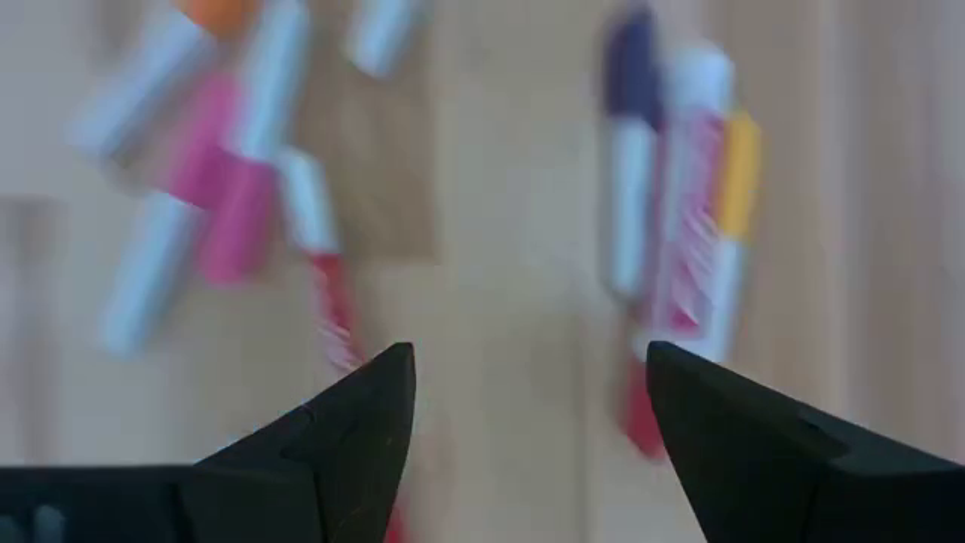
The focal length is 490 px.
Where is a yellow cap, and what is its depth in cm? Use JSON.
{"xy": [742, 166], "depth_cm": 14.6}
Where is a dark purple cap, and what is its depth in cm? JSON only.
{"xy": [631, 47], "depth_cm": 14.9}
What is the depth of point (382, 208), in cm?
15.3
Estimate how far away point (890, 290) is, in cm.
15.9
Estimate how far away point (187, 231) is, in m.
0.145
